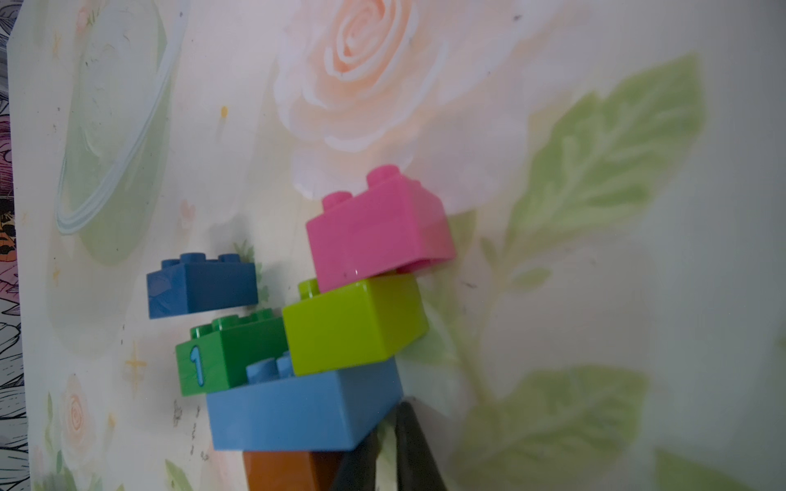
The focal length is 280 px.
**What size is the lime brick at (350, 326) along its longest edge?**
I'd put the lime brick at (350, 326) at 4.3 cm.

**Let me check the distance from the pink brick at (383, 230) to the lime brick at (350, 326).**
They're about 2.5 cm apart.

**distance from camera to the orange brick at (276, 471)?**
The camera is 8.6 cm from the orange brick at (276, 471).

